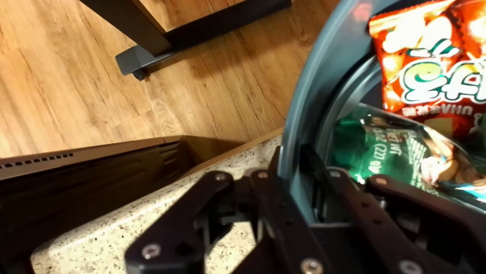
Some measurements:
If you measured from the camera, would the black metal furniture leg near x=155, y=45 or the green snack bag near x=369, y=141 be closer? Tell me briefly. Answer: The green snack bag, it seems.
